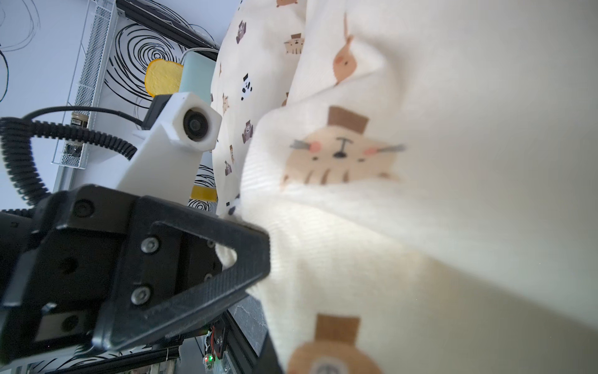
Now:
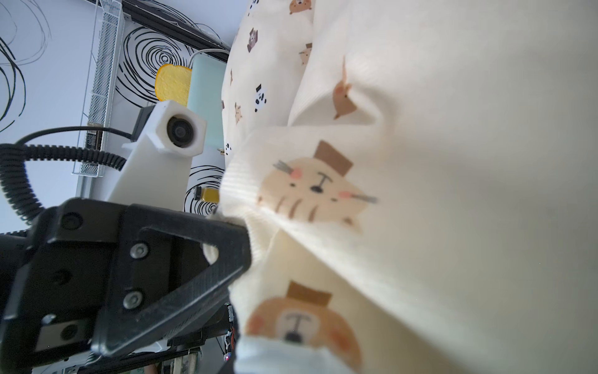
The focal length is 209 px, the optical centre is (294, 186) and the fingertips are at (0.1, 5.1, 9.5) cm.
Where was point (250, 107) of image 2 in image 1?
[236, 96]
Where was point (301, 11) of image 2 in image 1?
[288, 5]
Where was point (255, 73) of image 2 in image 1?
[242, 63]
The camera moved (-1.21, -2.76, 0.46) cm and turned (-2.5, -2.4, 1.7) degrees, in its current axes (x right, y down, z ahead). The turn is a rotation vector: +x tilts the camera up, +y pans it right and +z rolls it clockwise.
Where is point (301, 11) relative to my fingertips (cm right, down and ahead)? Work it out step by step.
Match in image 1: (288, 5)
Lens distortion: small
Without the rotation = (288, 5) rotated by (2.5, 2.4, -1.7) degrees = (291, -11)
Shift in y = -11 − 11 = -22 px
Pixels from centre = -11 − 186 = -197 px
Depth = (focal length × move down − pixels from centre × move ahead) / shift = (209 × (-2.76) − (-197) × 0.46) / (-22) = (-576.84 − (-90.62)) / (-22) = -486.22 / (-22) = 22.1 cm
Right of the camera ≈ 0.8 cm
Down from the camera ≈ -17.2 cm
From the fingertips = (right, down, depth) − fingertips = (0.8, -17.2, 22.1) − (0.1, 5.1, 9.5) = (0.7, -22.3, 12.6) cm
Between the fingers? no
